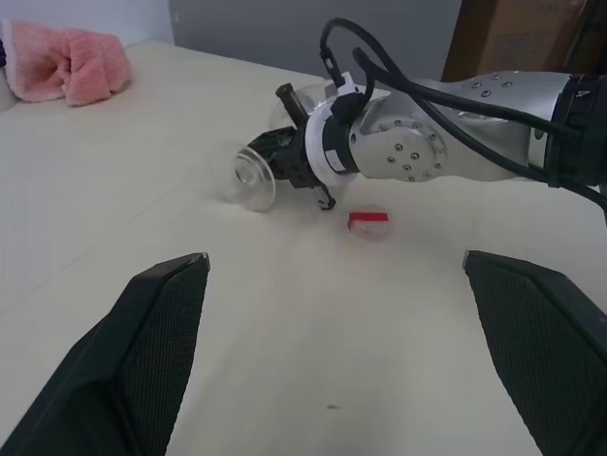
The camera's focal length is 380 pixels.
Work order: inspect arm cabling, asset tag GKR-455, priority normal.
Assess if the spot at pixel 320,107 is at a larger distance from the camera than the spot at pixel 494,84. yes
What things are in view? A robot arm with black cables, a clear round-rimmed object, a small clear and red item, a pink cloth and two dark gripper fingers are in view.
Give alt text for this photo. A silver and black robot arm reaches over a pale tabletop, seen from between two dark gripper fingers.
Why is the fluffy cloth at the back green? The fluffy cloth is actually pink, not green.
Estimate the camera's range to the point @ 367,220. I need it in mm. roughly 324 millimetres
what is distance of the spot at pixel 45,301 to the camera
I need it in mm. roughly 274 millimetres
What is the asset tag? GKR-455
